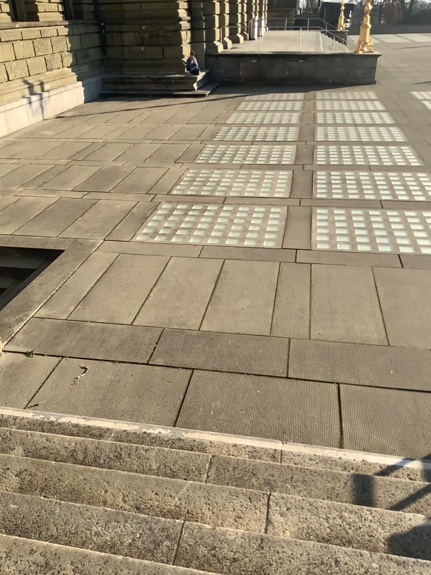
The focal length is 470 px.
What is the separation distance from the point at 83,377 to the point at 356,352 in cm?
257

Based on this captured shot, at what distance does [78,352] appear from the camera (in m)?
4.61

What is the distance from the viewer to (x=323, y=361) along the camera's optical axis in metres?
4.43

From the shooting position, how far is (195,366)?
439 centimetres

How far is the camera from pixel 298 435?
361 cm

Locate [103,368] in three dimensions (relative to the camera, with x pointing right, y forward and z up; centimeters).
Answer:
(-103, 439, -81)

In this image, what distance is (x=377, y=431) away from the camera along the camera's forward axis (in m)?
3.63

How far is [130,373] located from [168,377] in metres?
0.36

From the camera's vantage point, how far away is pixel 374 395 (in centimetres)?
398

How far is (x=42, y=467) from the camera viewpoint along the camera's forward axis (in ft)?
9.57

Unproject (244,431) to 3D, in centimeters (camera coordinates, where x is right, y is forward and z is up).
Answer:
(23, 367, -116)

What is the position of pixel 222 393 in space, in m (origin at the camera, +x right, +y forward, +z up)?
(0.07, 4.06, -0.96)

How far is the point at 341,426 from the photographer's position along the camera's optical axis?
3682 mm

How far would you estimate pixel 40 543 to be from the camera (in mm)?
2221
